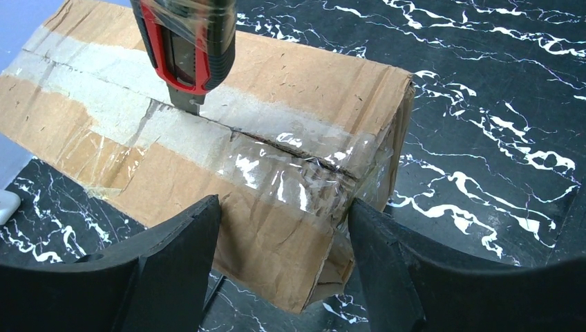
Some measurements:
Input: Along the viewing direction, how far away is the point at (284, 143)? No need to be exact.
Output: ~15 centimetres
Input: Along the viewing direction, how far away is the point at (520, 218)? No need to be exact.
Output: ~30 centimetres
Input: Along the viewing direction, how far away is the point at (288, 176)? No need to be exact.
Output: ~14 centimetres
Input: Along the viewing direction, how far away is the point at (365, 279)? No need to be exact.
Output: ~11 centimetres
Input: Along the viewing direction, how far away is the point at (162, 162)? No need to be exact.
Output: ~17 centimetres
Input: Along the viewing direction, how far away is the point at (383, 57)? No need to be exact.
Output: ~42 centimetres
